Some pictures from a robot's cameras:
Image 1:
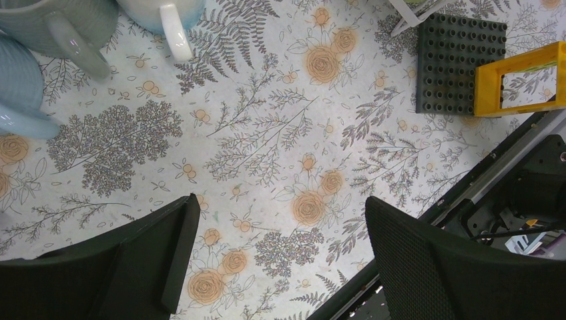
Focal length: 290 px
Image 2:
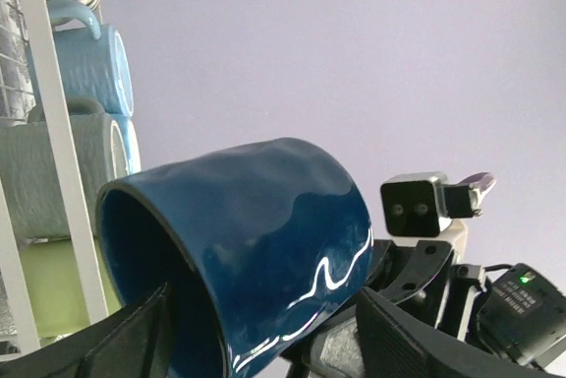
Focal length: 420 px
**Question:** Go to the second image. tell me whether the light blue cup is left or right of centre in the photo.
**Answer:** left

